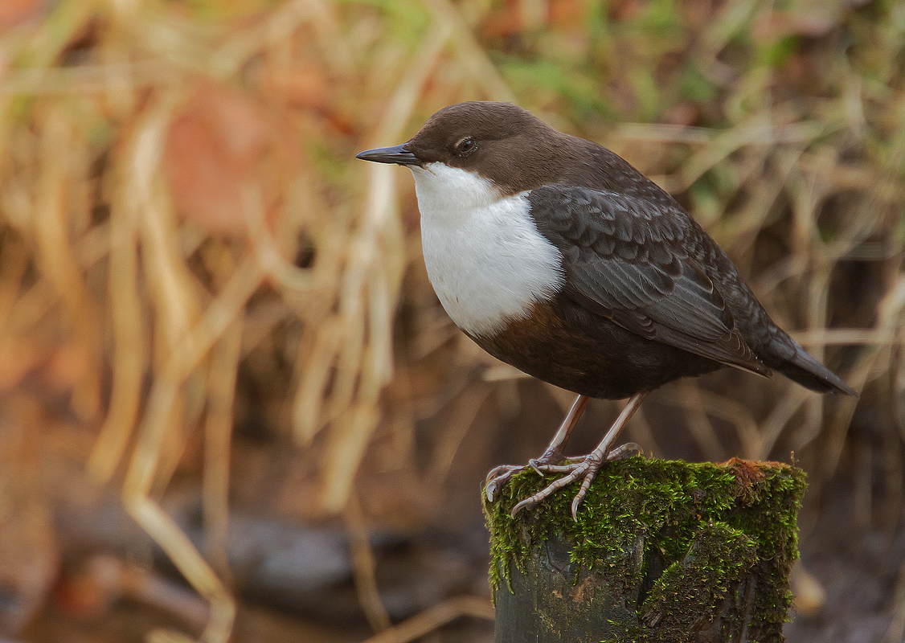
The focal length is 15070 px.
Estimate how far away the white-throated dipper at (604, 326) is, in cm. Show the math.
Edge pixels: (479, 99), (636, 452)
Physical size ~ 11.0 cm
Size in pixels = sqrt((636 - 479)**2 + (452 - 99)**2) = 386 px
Distance = focal length * physical size / size in pixels = 15070 * 11.0 / 386 = 429.5 cm
